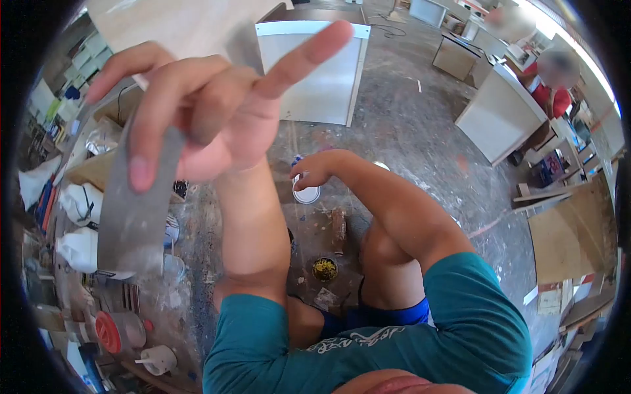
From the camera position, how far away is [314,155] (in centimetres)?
39.4

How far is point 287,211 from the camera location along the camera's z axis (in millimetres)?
867

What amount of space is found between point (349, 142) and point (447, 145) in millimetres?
645

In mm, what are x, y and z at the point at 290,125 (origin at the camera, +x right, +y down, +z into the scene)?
(-173, -417, 1057)

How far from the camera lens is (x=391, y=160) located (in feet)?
3.204

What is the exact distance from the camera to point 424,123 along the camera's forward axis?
3.612ft

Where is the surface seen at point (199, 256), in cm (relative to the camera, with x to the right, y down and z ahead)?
(-39.4, 18.0, 55.3)

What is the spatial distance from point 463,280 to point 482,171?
119.5cm

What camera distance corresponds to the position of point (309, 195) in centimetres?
76.4

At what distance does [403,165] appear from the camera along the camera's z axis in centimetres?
97.2

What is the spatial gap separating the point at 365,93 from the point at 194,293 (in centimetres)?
135.4

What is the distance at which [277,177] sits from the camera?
968mm

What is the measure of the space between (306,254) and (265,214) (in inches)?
23.84

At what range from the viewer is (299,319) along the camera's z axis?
16.81 inches

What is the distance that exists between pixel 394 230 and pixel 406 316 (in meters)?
0.221

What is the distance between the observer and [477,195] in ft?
3.027

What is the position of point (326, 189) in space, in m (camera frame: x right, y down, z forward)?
(0.020, -0.053, 0.910)
